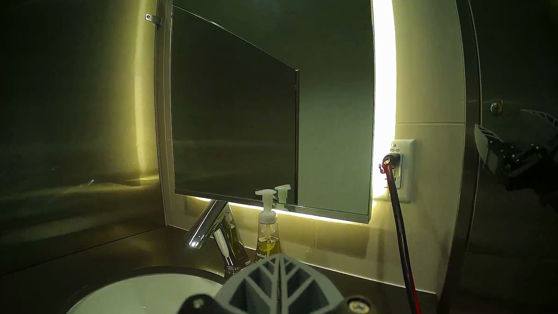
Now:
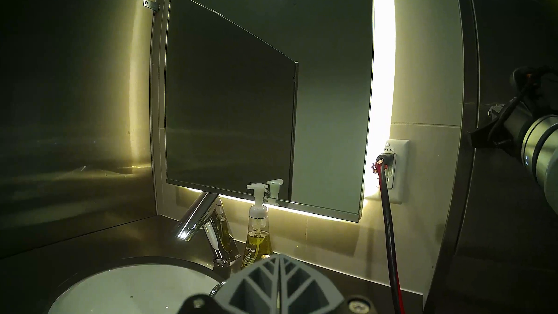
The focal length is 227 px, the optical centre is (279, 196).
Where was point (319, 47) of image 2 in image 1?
[320, 53]
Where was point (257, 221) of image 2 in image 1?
[267, 227]
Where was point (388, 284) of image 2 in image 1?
[402, 285]
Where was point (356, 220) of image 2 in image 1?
[366, 222]
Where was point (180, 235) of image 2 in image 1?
[190, 244]
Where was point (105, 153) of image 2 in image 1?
[112, 166]
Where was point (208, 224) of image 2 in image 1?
[218, 232]
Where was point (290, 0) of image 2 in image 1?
[289, 8]
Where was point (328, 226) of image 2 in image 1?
[337, 229]
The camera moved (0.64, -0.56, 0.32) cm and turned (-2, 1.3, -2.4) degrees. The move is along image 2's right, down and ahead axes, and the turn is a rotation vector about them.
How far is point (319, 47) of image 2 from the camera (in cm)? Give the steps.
In image 1: (320, 53)
Lens distortion: too large to triangulate
Estimated depth ≈ 40.1 cm
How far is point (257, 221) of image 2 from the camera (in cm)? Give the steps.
In image 1: (267, 227)
Lens distortion: small
With the camera's turn undone = (267, 227) rotated by (2, -1.3, 2.4) degrees = (261, 218)
Parallax in x = 261 - 257 = 4 px, too small to triangulate
Estimated depth ≈ 49.9 cm
